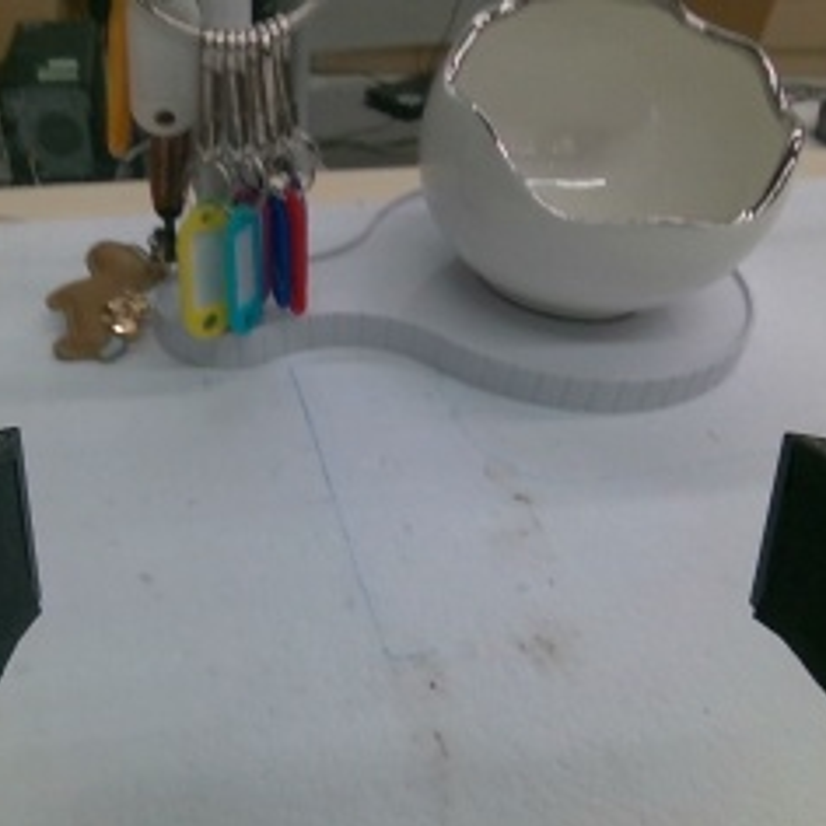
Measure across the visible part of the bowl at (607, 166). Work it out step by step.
Physical size ≈ 12.7 cm
Opposite edges: (421, 159), (796, 159)
Size in pixels = 796 − 421 = 375 px
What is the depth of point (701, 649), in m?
0.208
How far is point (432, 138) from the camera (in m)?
0.283
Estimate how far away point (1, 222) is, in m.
0.406
